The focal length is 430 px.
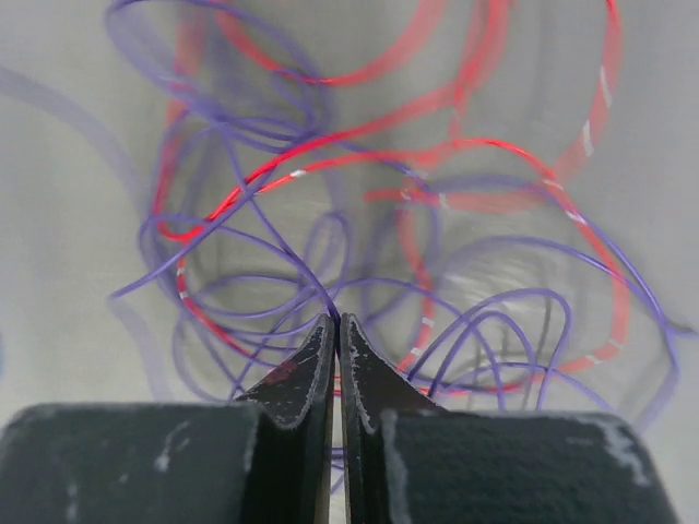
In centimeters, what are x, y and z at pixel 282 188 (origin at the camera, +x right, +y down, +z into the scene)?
(-2.7, -3.1, 17.0)

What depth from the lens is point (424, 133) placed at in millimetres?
158

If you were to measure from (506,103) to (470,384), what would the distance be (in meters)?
0.114

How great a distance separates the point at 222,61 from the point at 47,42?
0.072 meters

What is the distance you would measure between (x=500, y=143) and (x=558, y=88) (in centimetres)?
2.6

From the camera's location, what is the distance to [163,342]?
0.649 ft

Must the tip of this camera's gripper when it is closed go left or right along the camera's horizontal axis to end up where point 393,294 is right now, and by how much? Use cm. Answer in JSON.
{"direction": "right", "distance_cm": 2.2}

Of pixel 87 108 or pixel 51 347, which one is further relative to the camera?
pixel 51 347

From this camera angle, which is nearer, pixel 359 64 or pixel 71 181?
pixel 359 64

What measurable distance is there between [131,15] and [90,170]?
0.064 meters

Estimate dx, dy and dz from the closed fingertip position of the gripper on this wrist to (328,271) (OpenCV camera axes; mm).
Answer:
(-5, -18, 29)

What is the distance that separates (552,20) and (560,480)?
0.519ft

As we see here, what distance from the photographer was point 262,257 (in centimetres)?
18.0

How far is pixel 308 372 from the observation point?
93mm

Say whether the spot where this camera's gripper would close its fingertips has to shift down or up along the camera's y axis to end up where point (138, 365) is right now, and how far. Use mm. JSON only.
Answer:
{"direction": "down", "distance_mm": 28}

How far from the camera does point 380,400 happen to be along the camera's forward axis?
0.257 ft

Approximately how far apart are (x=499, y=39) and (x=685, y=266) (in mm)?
109

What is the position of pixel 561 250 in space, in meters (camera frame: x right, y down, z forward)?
(0.081, -0.006, 0.163)

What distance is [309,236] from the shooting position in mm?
174

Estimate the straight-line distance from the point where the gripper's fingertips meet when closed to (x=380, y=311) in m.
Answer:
0.035

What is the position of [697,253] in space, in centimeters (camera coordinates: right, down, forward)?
(12.9, -0.4, 15.7)

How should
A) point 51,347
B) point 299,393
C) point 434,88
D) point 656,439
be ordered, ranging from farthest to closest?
point 51,347, point 656,439, point 434,88, point 299,393

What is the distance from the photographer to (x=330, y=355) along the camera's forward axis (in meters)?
0.106

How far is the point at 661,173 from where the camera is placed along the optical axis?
151 mm

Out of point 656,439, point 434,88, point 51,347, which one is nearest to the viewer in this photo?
point 434,88

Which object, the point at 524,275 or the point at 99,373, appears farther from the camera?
the point at 99,373

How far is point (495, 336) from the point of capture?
17.6cm
